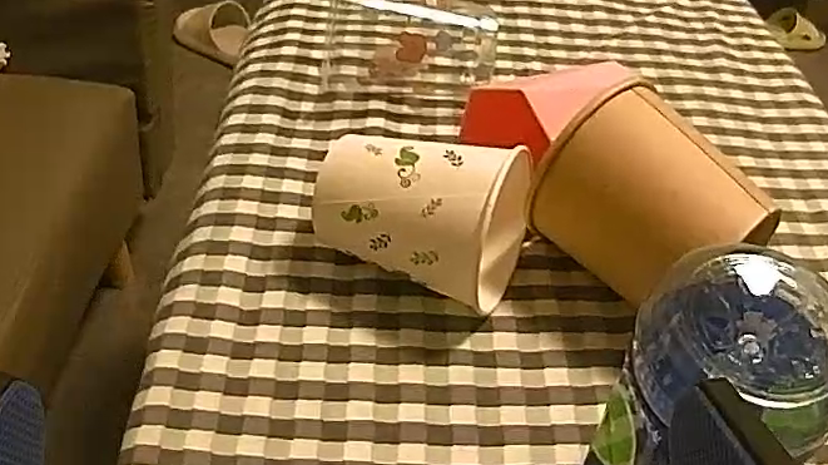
Prompt: With left and right reversed by mistake, which of the white paper cup located at (442, 213) or the brown paper cup located at (636, 191) would be picked as 'the one on the right'?
Response: The white paper cup.

Prompt: Copying the photo's arrangement of the white paper cup located at (442, 213) and the brown paper cup located at (636, 191) onto a shelf, which side would the brown paper cup located at (636, 191) occupy, left or right?
Response: Right.

